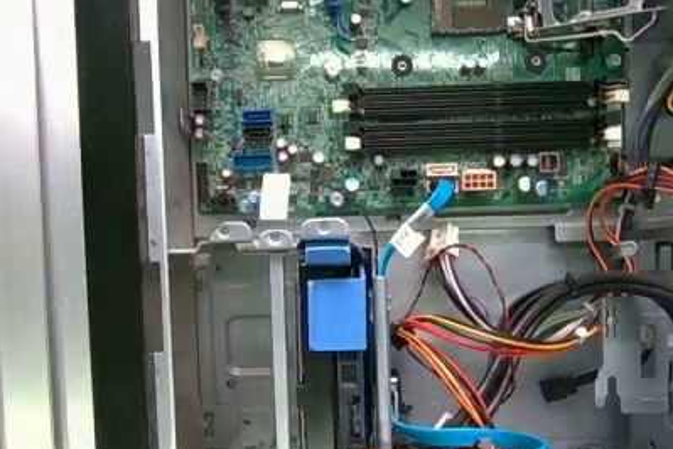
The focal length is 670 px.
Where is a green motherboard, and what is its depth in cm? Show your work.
Position in the image: (363, 68)
Edge pixels: (191, 40), (619, 40)
Size in pixels = 619 - 191 = 428 px
Physical size ≈ 23.8 cm
Distance from the camera = focal length × physical size / size in pixels = 670 × 23.8 / 428 = 37.3 cm
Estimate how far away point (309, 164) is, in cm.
37.7
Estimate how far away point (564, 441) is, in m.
0.397
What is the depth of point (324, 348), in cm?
24.2
